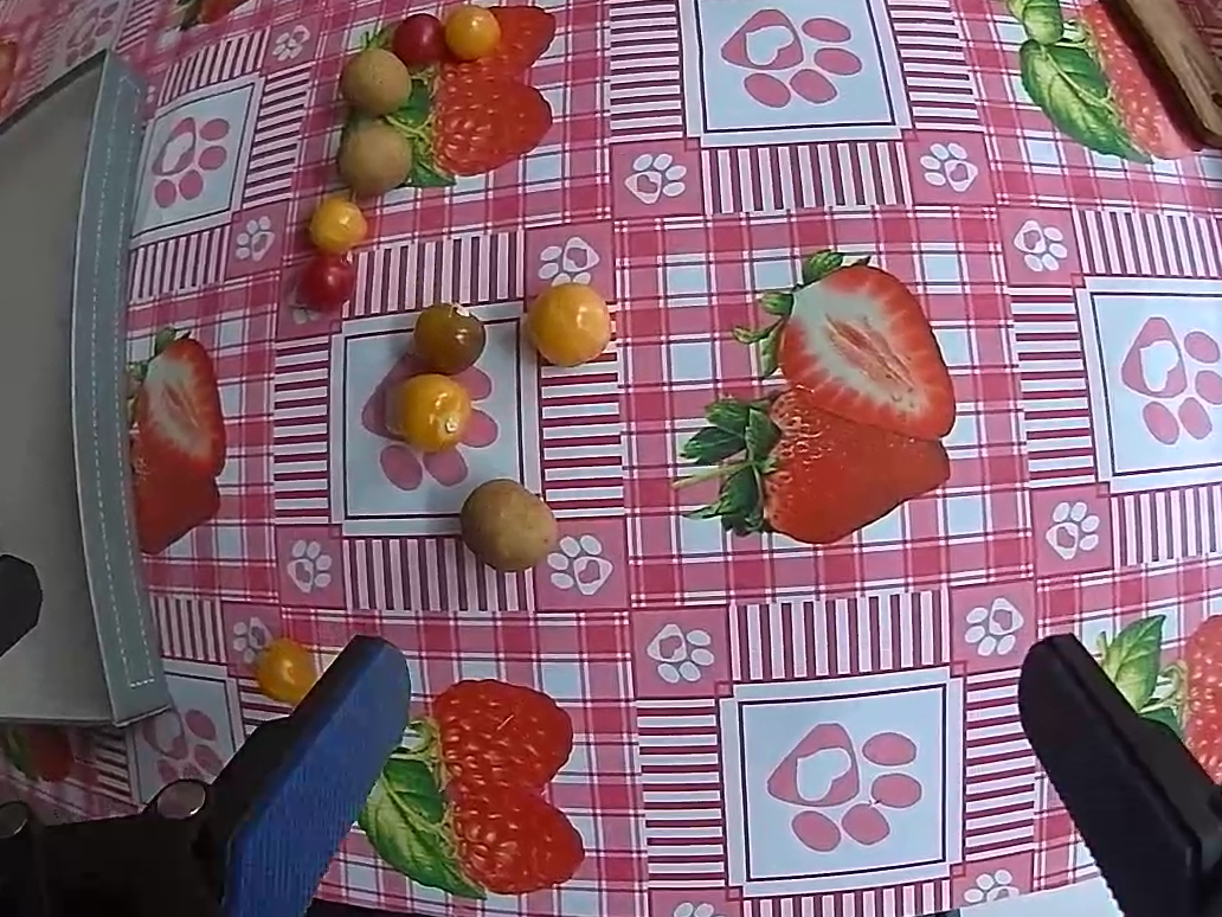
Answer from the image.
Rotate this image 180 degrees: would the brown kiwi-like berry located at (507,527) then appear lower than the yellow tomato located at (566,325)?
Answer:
no
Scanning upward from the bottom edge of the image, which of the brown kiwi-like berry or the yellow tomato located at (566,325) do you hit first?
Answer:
the brown kiwi-like berry
